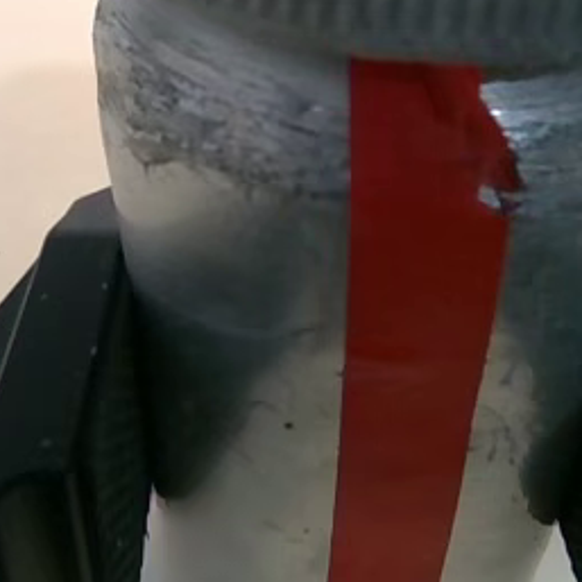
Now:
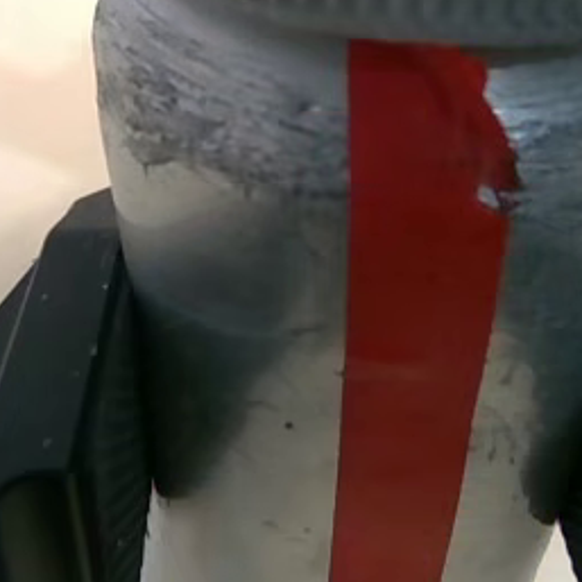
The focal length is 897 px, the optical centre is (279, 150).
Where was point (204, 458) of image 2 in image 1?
on the gripper
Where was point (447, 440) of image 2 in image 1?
on the gripper
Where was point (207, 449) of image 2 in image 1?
on the gripper
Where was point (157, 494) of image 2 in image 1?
on the gripper
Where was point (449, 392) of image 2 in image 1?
on the gripper
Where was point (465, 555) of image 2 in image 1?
on the gripper
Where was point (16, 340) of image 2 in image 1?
on the gripper
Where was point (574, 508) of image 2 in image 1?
on the gripper
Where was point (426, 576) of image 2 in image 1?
on the gripper
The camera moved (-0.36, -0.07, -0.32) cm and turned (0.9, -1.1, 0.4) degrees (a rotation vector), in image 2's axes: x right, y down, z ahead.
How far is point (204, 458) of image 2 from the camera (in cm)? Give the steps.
Match in image 1: it moves with the camera, so can't triangulate
Estimated depth ≈ 7.2 cm
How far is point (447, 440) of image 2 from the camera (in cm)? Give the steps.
Match in image 1: it moves with the camera, so can't triangulate
Estimated depth ≈ 6.5 cm
